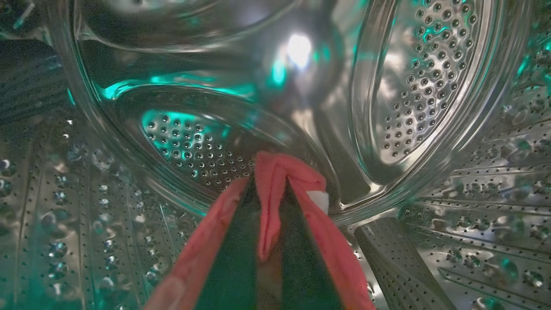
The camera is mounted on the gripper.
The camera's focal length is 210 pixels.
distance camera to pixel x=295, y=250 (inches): 3
